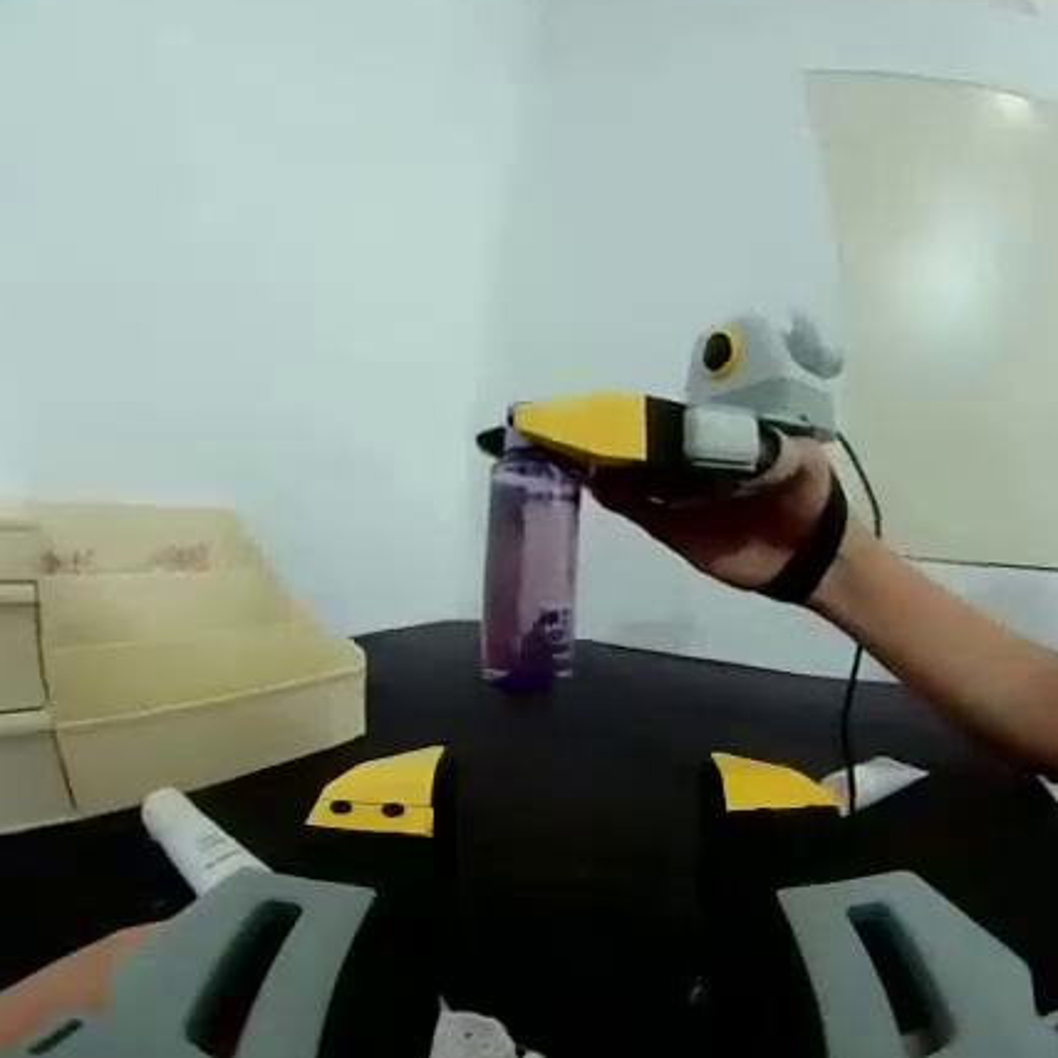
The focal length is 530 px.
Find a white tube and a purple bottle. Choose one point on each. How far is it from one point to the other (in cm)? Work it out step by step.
White tube: pixel (196, 843), depth ≈ 14.3 cm
Purple bottle: pixel (533, 514), depth ≈ 18.8 cm
Gap in the image plane ≈ 19.1 cm
Depth gap = 18.8 - 14.3 = 4.5 cm
Straight-line distance = √(gap in the image plane² + depth gap²) = √(19.1² + 4.5²) = 19.6 cm
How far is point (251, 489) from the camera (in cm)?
45.1
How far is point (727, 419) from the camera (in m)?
0.196
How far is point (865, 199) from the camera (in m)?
0.497
